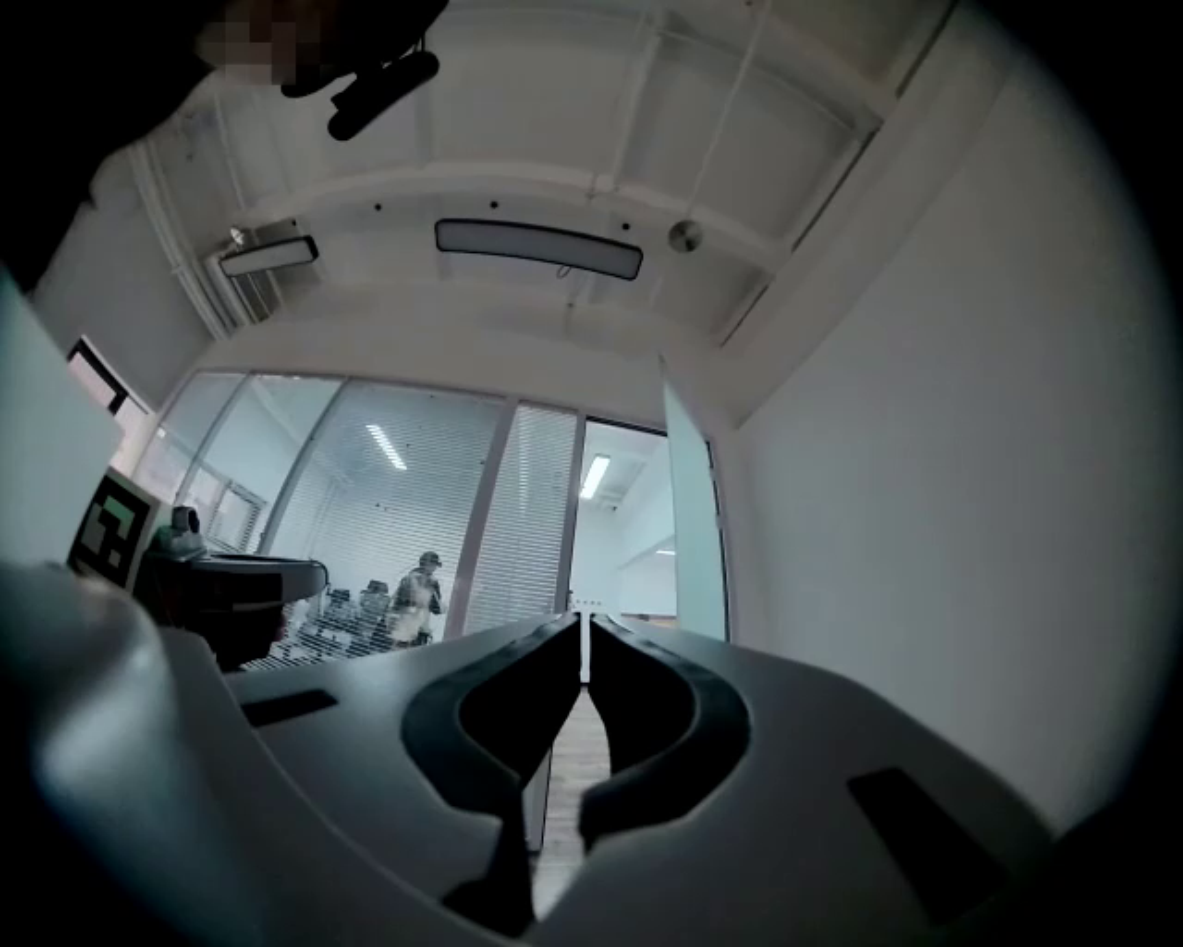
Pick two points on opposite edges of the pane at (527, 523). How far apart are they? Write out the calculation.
Physical span: about 36.1 cm
Edge pixels: (490, 517), (563, 530)
Span in the image = sqrt((563 - 490)^2 + (530 - 517)^2) = 74 px
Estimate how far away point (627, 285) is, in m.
2.174
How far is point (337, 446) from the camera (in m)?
1.251
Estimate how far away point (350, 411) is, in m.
1.362
